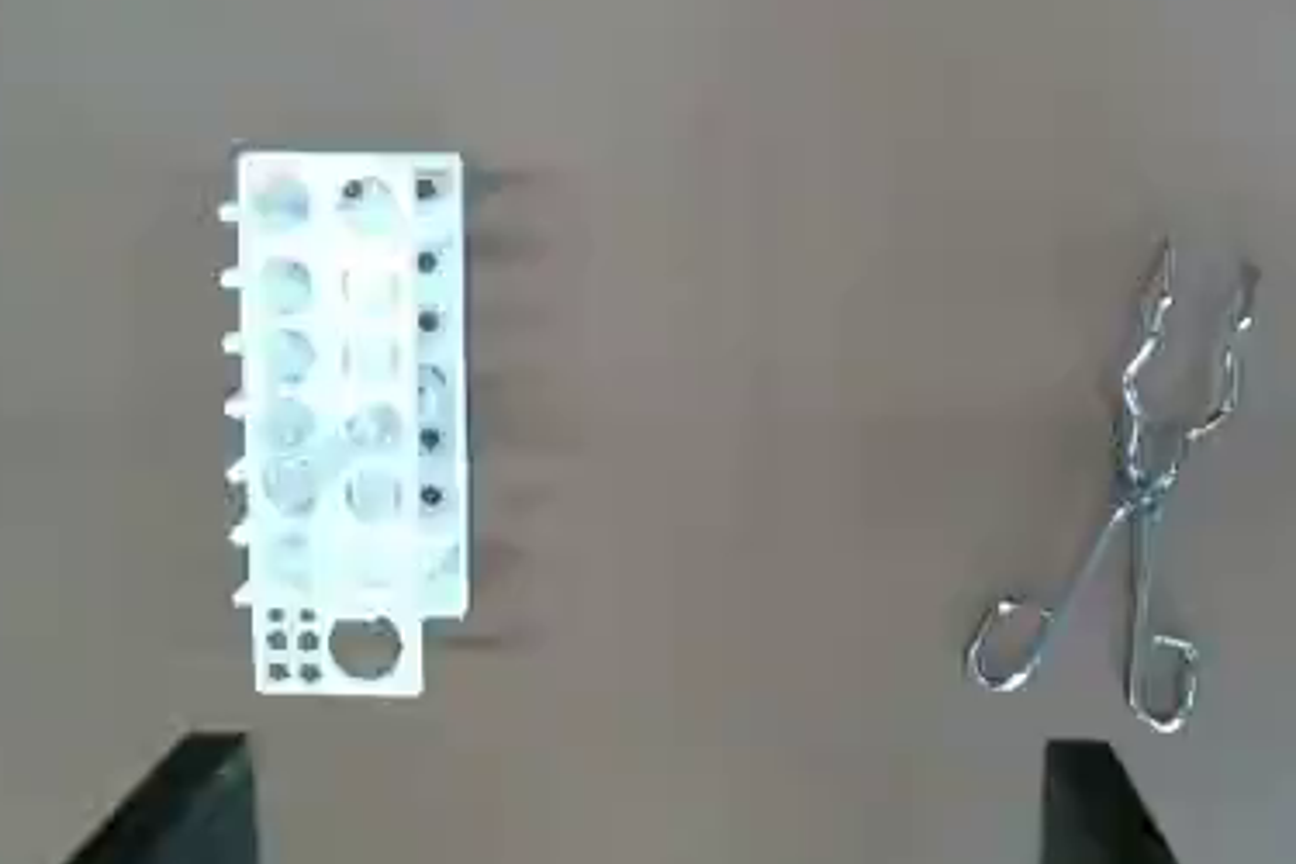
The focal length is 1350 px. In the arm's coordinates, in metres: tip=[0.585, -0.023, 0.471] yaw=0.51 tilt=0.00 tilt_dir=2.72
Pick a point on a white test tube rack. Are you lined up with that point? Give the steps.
White test tube rack: pixel (343, 423)
Where the gripper would land: (730, 307)
Offset right in the picture: about -0.154 m
Offset up in the picture: about -0.036 m
Picture right, in the arm's axes = (cos(yaw), sin(yaw)) = (cos(0.51), sin(0.51)) = (0.873, 0.488)
Picture up, in the arm's axes = (-sin(yaw), cos(yaw)) = (-0.488, 0.873)
Move = offset right * picture right + offset up * picture up = -0.154 * (0.873, 0.488) + (-0.036) * (-0.488, 0.873) = (-0.117, -0.107) m
Target = tip + move = (0.585, -0.023) + (-0.117, -0.107) = (0.468, -0.130) m
Length of the move = sqrt((-0.117)^2 + (-0.107)^2) = 0.159 m
Lined up (within 0.02 m)? 0.159 >= 0.02, so no
